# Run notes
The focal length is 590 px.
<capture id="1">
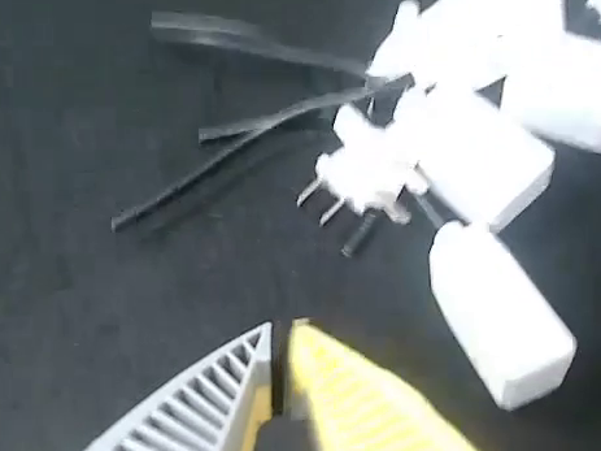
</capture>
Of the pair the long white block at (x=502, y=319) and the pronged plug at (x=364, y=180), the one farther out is the pronged plug.
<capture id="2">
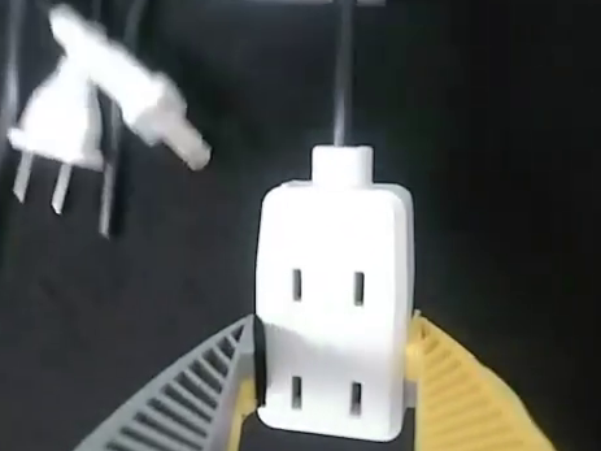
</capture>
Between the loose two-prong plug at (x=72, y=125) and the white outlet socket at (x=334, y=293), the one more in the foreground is the white outlet socket.
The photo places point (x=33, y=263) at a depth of 18.2cm.
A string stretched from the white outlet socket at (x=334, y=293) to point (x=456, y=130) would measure 6.3cm.
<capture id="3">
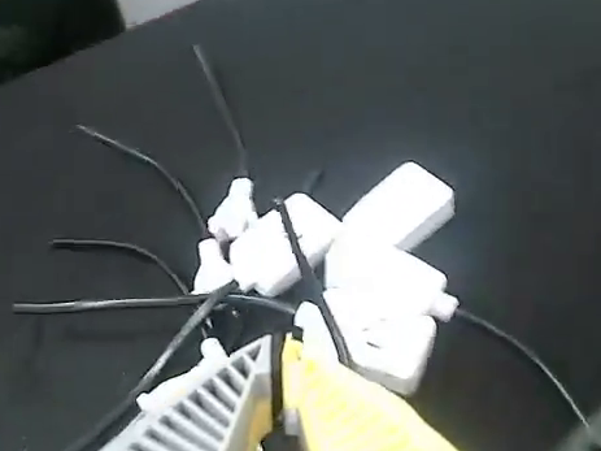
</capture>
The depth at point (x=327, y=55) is 40.5cm.
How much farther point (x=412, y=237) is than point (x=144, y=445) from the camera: 19.0cm.
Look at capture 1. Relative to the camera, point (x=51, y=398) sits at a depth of 22.1cm.
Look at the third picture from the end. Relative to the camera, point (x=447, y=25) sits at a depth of 21.6cm.
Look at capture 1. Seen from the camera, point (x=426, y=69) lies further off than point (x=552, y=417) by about 4.5cm.
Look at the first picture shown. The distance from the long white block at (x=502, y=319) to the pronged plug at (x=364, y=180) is 7.4cm.
